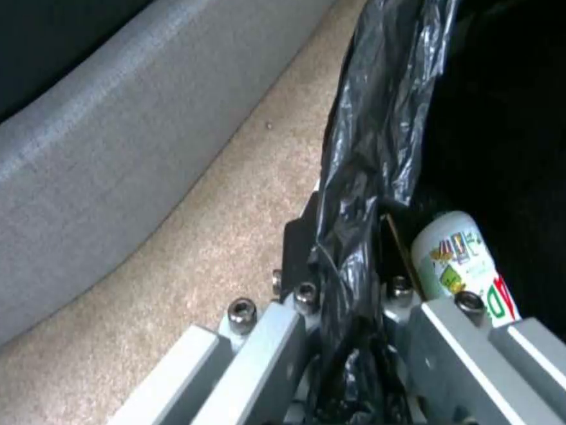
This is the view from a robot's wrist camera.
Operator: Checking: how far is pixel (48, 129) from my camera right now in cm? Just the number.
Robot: 29.6
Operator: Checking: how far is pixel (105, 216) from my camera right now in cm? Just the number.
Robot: 37.5
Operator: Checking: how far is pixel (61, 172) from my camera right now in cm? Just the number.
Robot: 31.7
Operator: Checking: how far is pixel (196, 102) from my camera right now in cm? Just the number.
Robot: 40.7
